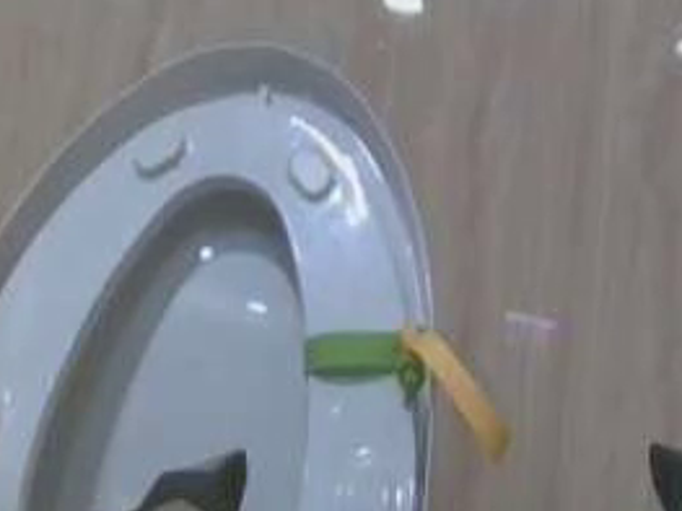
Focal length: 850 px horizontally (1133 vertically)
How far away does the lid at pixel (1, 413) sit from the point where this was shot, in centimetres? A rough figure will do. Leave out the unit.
62

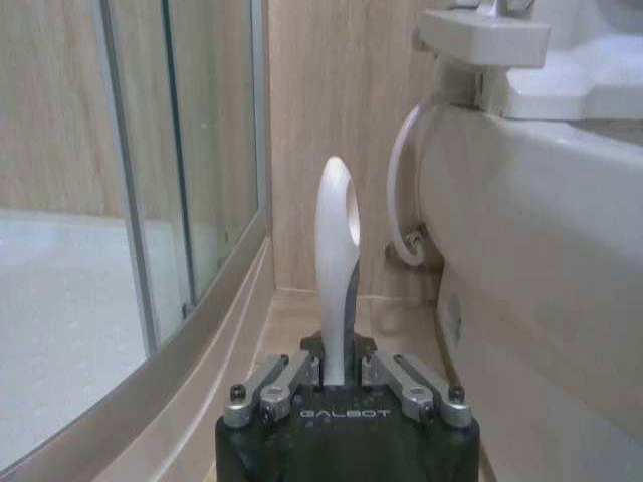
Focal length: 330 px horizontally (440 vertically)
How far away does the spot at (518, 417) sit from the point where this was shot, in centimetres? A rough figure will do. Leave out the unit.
47

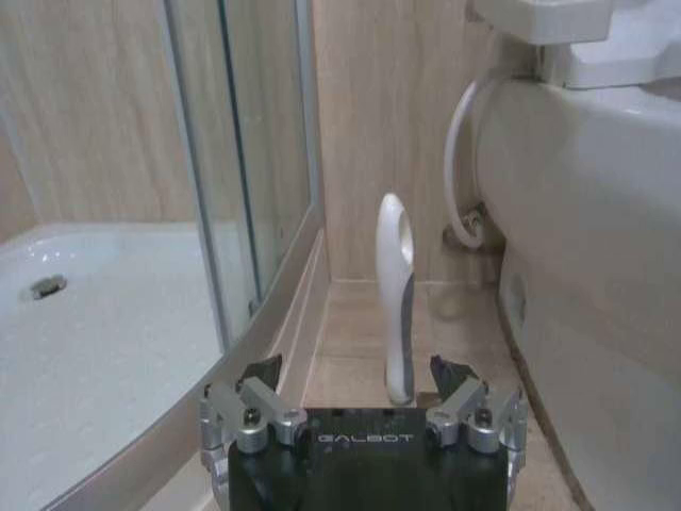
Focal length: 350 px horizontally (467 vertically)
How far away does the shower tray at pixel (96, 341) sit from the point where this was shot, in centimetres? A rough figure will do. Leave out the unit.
71

